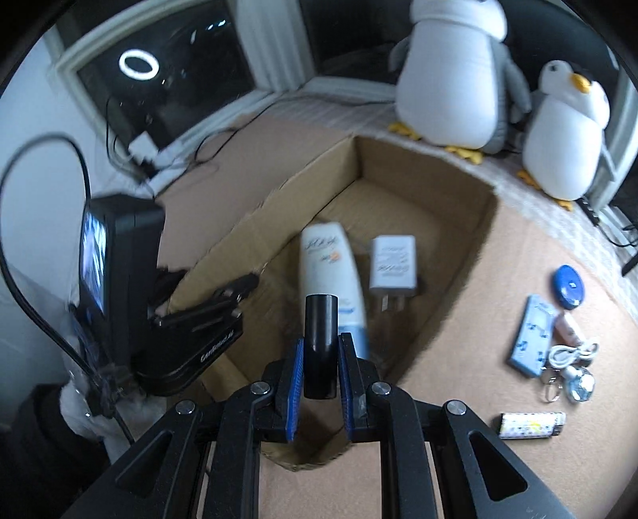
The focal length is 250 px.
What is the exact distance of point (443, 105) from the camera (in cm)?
23.0

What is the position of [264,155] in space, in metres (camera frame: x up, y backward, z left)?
(0.194, -0.349, 0.088)

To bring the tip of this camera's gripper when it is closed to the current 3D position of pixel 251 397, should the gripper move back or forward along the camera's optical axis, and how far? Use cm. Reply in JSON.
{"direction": "back", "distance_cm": 5.6}

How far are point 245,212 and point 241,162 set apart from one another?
0.416 ft

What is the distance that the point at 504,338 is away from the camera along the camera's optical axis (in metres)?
0.17

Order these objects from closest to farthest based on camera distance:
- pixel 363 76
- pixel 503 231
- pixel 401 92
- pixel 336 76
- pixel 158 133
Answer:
1. pixel 503 231
2. pixel 401 92
3. pixel 158 133
4. pixel 363 76
5. pixel 336 76

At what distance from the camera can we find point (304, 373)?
4.47 inches

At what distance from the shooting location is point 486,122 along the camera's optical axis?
220 millimetres

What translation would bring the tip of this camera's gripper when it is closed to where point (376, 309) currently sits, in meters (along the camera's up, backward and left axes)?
(0.011, -0.071, -0.046)

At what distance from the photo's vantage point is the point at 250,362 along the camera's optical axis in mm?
199

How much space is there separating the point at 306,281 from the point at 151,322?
0.12 metres

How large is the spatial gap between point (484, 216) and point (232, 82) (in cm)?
60.9

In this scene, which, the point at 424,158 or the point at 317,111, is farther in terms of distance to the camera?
the point at 317,111

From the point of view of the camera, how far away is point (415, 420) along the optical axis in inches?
2.41

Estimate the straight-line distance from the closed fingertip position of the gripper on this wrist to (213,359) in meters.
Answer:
0.07

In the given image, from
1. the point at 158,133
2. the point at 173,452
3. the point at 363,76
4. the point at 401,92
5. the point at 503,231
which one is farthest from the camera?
the point at 363,76

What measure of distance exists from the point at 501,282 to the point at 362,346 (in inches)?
6.14

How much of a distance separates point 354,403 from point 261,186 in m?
0.30

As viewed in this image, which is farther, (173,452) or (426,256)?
(426,256)

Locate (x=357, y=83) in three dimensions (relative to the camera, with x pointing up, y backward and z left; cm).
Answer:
(42.8, -41.5, -8.1)

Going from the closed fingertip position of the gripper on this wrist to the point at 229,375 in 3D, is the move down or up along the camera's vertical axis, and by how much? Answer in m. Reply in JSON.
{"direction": "down", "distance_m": 0.042}

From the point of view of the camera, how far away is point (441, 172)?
0.20 m

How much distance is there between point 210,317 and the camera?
16.1cm

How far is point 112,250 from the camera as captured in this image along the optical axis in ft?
0.24

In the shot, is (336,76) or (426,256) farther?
(336,76)

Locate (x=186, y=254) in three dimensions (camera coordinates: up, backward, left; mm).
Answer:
(30, -282, 172)

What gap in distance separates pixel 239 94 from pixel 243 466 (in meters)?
0.69
